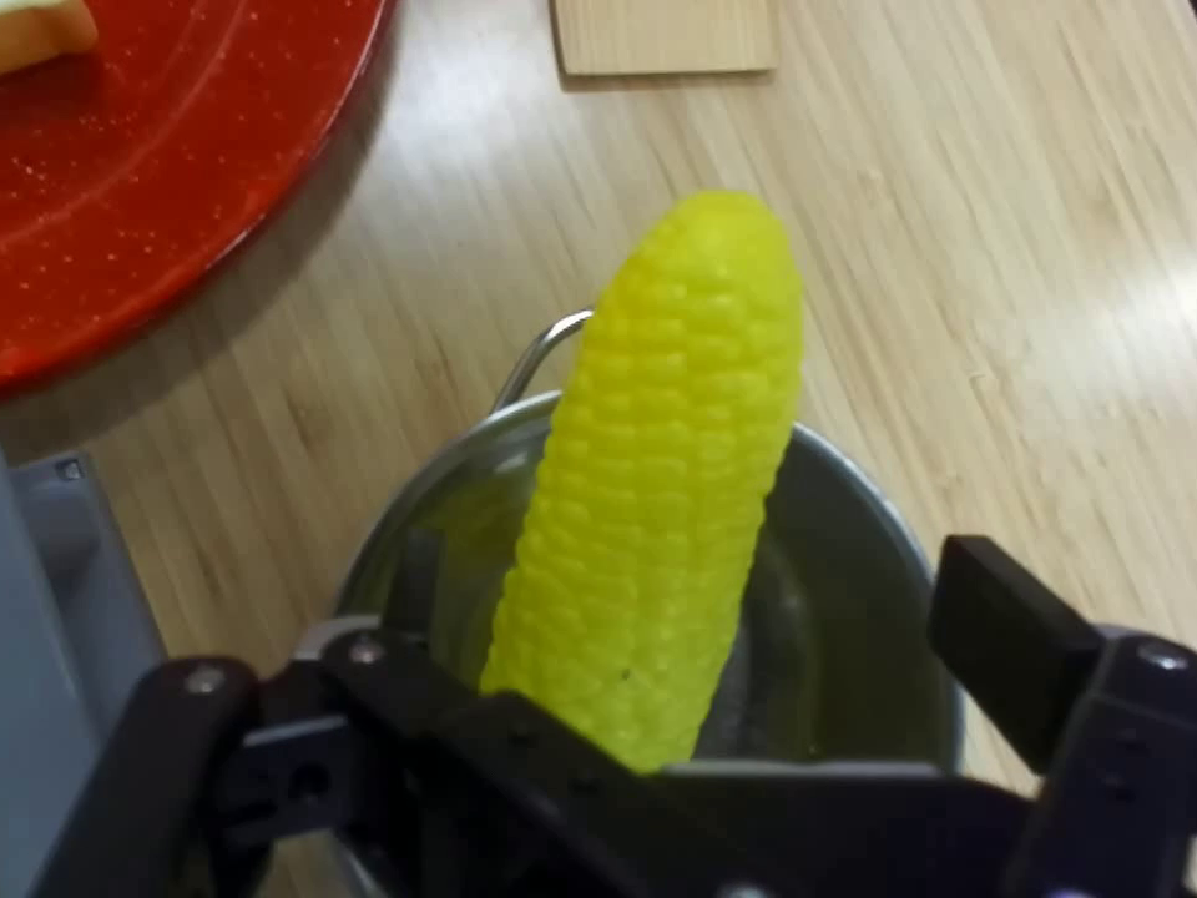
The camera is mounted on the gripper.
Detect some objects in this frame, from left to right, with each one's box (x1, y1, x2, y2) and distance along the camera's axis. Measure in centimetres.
1. metal pot: [340, 311, 961, 768], 20.3 cm
2. yellow corn cob: [481, 192, 802, 771], 14.0 cm

